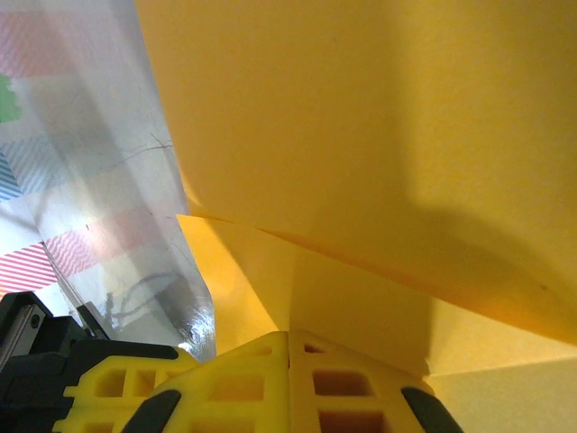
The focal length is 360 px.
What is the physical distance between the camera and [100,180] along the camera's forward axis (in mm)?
176

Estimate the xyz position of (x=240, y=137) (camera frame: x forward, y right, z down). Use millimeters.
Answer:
(81, -10, -18)

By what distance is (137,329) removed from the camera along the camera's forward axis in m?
0.25

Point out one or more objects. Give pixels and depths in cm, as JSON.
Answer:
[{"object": "paper", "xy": [361, 136], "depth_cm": 5.7}]

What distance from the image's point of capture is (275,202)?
0.264 feet

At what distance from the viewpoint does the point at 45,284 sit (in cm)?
65.3

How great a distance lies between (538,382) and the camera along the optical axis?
52mm

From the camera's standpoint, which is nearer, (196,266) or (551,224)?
(551,224)

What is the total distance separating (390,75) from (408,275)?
33mm

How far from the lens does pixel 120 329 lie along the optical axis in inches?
12.29

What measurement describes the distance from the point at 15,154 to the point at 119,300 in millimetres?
258

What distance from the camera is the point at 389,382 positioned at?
2.55 inches

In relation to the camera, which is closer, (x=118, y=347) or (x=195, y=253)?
(x=195, y=253)

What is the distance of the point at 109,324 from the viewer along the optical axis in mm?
355

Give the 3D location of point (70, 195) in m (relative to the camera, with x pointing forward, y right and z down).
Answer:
(0.248, -0.151, -0.016)

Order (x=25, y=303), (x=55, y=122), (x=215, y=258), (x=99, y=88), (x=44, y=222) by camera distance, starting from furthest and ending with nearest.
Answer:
(x=44, y=222), (x=55, y=122), (x=25, y=303), (x=99, y=88), (x=215, y=258)

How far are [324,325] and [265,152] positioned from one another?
0.138 ft

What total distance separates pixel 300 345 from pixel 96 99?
121 millimetres
